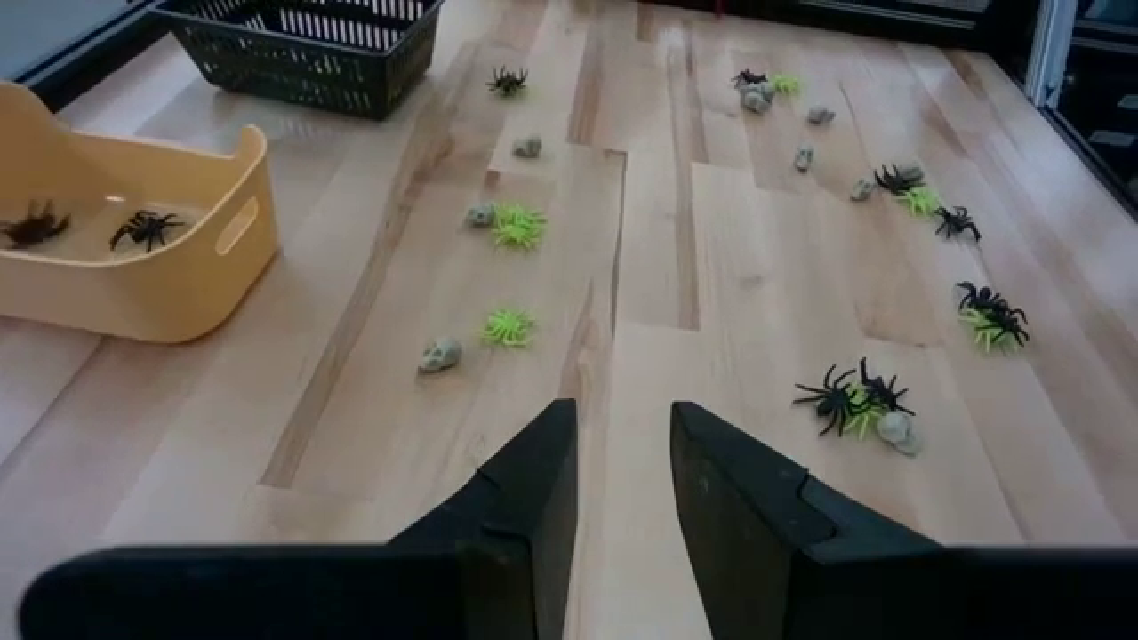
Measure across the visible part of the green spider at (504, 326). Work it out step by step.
True size: about 2.2 cm
Edge pixels: (485, 324), (531, 331)
Size in the image = sqrt((531 - 485)^2 + (331 - 324)^2) = 47 px
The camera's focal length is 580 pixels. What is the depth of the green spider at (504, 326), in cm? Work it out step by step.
Depth = focal length * true size / size in the image = 580 * 2.2 / 47 = 27.1 cm
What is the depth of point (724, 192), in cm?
37.4
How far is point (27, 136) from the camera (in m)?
0.282
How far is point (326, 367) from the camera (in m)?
0.255
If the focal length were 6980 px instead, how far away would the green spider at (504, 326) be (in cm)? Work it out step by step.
Depth = focal length * true size / size in the image = 6980 * 2.2 / 47 = 326.7 cm
